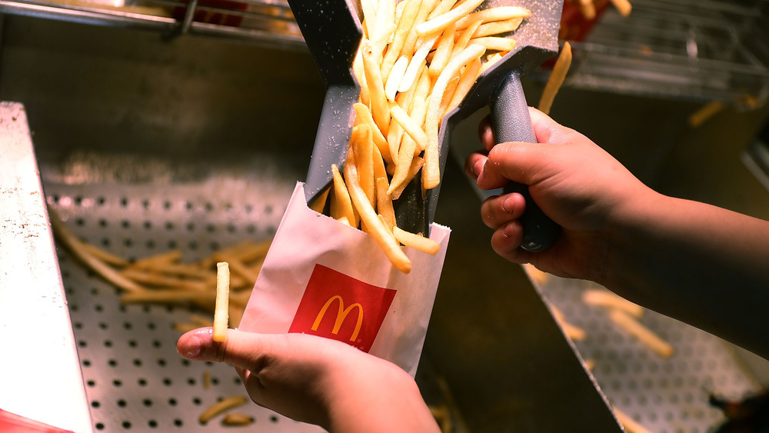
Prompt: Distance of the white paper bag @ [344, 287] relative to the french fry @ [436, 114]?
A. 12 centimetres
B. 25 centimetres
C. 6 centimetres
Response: A. 12 centimetres

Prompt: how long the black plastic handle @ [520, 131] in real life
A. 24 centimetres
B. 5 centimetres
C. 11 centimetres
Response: C. 11 centimetres

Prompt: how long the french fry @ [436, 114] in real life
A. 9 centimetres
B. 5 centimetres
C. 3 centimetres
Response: A. 9 centimetres

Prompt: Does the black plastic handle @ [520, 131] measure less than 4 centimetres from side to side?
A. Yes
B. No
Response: A. Yes

